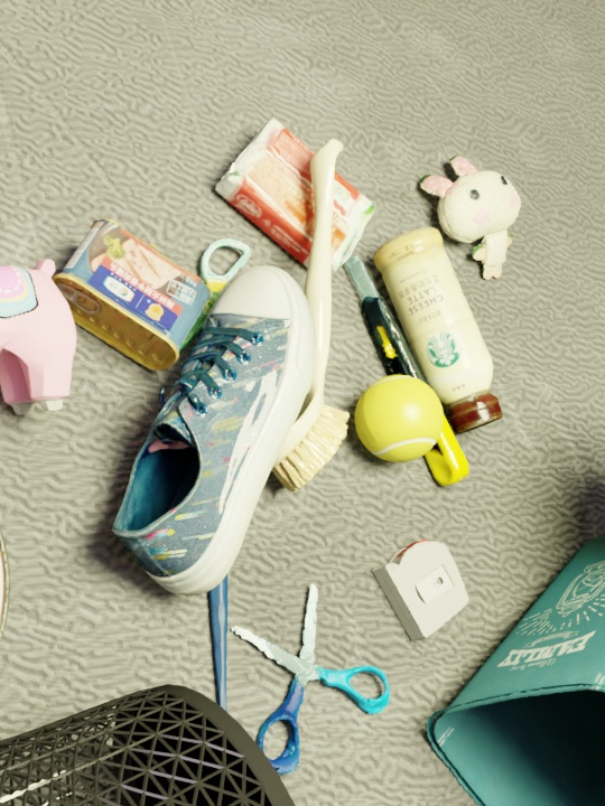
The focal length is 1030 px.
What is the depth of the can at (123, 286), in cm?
70.2
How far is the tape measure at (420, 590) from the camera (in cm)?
75.9
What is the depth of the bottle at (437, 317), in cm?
81.8
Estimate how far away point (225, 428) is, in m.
0.631
